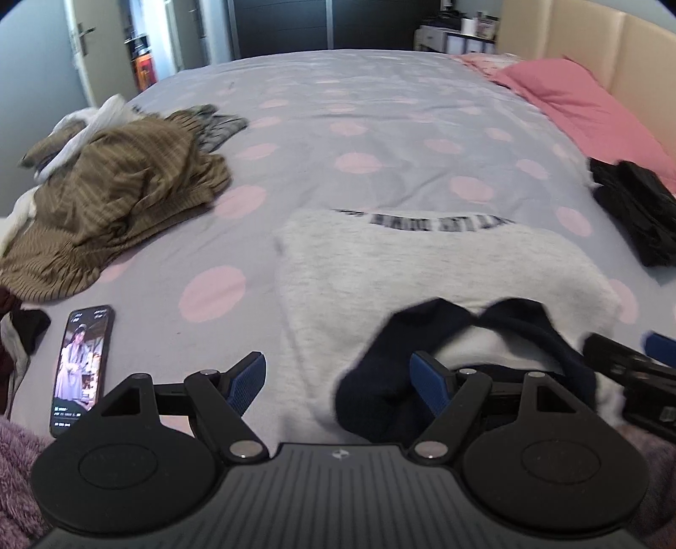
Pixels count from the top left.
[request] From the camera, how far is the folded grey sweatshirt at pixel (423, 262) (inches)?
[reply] The folded grey sweatshirt at pixel (423, 262) sits about 9.9 inches away.
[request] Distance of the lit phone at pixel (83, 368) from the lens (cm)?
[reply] That's 24.4 centimeters.
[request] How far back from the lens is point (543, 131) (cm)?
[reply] Roughly 63.4 centimeters from the viewpoint.
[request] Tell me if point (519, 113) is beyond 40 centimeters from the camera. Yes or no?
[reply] Yes
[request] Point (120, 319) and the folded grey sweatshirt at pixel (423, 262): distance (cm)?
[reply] Around 32.3 centimeters, point to point.
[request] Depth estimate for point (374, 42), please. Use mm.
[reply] Roughly 1963 millimeters.
